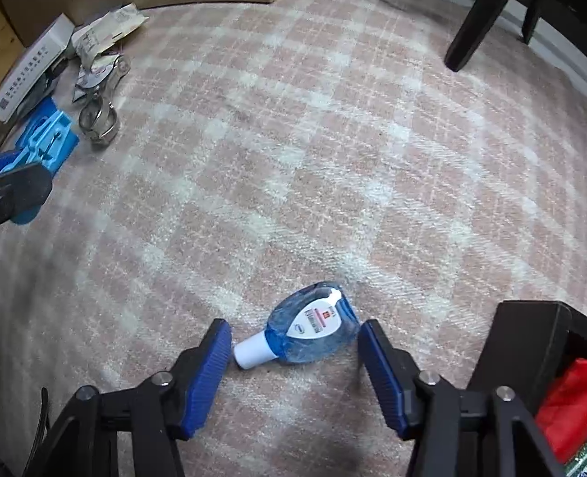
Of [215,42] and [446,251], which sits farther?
[215,42]

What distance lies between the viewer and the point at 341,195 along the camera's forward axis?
13.3cm

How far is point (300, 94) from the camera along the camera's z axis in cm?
14.7

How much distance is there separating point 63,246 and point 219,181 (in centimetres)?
11.9

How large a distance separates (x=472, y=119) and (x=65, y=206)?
10.95 inches

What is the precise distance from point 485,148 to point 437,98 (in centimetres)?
4.3

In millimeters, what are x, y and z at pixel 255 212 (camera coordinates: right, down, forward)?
(-18, -13, 134)

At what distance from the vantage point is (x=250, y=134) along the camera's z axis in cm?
14.4

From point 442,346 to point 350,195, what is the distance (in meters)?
0.087

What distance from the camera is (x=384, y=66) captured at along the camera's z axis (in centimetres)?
14.8

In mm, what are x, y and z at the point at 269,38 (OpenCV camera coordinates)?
(-17, -143, 160)

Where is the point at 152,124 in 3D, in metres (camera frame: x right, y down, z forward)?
(-0.091, -0.075, 0.151)

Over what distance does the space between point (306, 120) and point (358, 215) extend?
6.1 cm

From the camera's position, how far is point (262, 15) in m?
0.165

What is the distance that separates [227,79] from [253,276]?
0.125 metres

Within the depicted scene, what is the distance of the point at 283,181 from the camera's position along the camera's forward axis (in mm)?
136

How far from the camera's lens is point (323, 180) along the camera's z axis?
0.135m

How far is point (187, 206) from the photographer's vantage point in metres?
0.137

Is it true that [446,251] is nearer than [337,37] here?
Yes

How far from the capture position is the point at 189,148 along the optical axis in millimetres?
145
